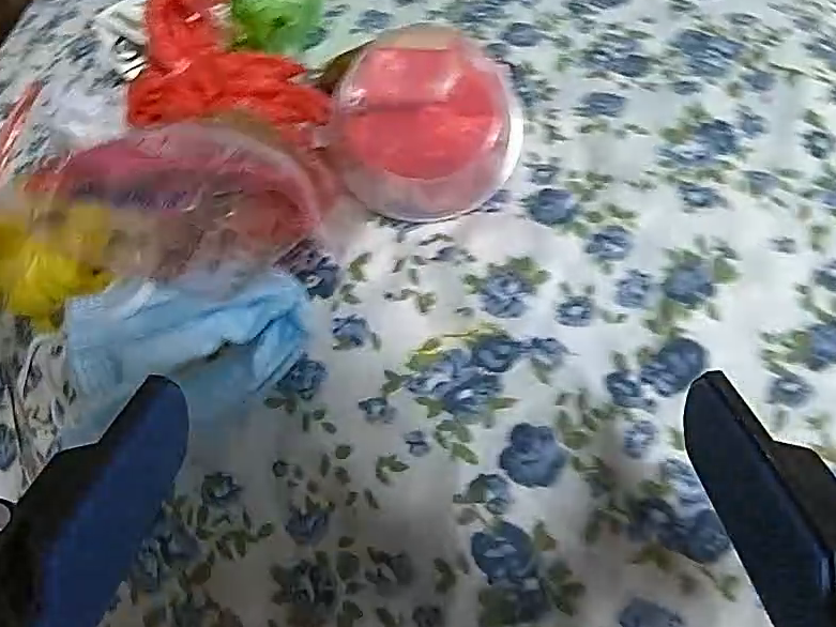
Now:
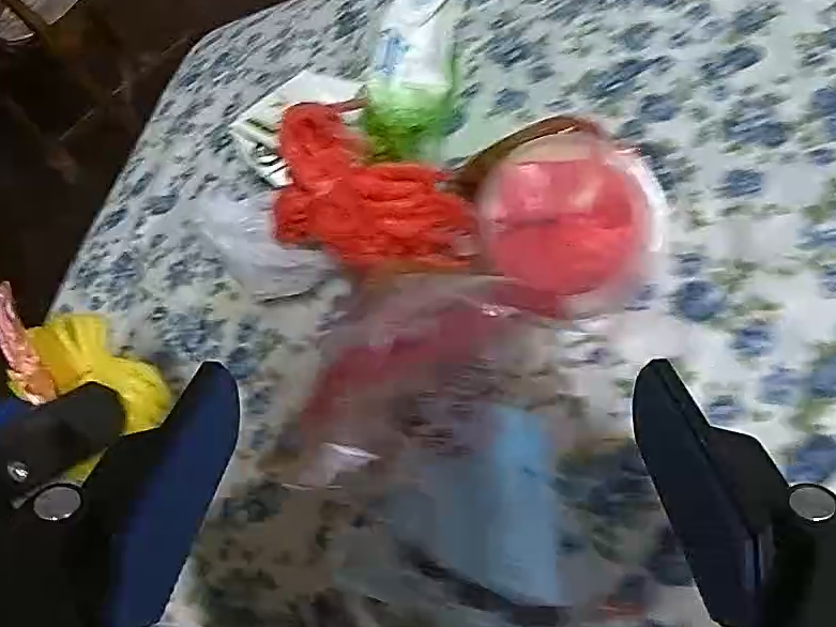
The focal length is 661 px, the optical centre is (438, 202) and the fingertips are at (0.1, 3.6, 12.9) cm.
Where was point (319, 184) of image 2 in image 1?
[177, 63]
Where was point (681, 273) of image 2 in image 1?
[535, 180]
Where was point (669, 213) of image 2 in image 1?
[526, 125]
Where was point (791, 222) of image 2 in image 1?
[649, 141]
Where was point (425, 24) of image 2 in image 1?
out of view
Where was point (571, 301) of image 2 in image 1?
[422, 193]
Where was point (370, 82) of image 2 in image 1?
out of view
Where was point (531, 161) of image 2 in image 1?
[393, 47]
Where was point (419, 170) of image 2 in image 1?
[278, 60]
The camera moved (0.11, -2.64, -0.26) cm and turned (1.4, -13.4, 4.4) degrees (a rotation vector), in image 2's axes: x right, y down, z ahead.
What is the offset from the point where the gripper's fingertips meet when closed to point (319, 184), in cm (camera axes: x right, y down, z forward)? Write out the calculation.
Same point in image 1: (177, 63)
Lens distortion: too large to triangulate
Estimated depth ≈ 19.8 cm
Right of the camera = (x − centre x) × depth ÷ focal length = (319 − 438) × 19.8 ÷ 661 = -3.6 cm
Down from the camera = (y − centre y) × depth ÷ focal length = (184 − 202) × 19.8 ÷ 661 = -0.5 cm
From the fingertips = (right, down, depth) − fingertips = (-3.6, -0.5, 19.8) − (0.1, 3.6, 12.9) = (-3.7, -4.1, 6.9) cm
If I closed now, would that point be between the fingertips? no
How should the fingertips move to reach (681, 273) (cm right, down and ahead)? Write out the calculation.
Same point in image 1: (535, 180)
Lens distortion: small
Corrected for the turn = (535, 180) rotated by (-1.4, 13.4, -4.4) degrees = (700, 181)
Shift in y = 181 − 273 = -92 px
Pixels from centre = 181 − 202 = -21 px
Depth = (focal length × move down − pixels from centre × move ahead) ÷ shift = (661 × (-2.64) − (-21) × (-0.26)) ÷ (-92) = (-1745.04 − 5.46) ÷ (-92) = -1750.5 ÷ (-92) = 19.0 cm
Right of the camera ≈ 7.4 cm
Down from the camera ≈ 2.2 cm
From the fingertips = (right, down, depth) − fingertips = (7.4, 2.2, 19.0) − (0.1, 3.6, 12.9) = (7.3, -1.4, 6.1) cm
If I closed now, would that point be between the fingertips? no
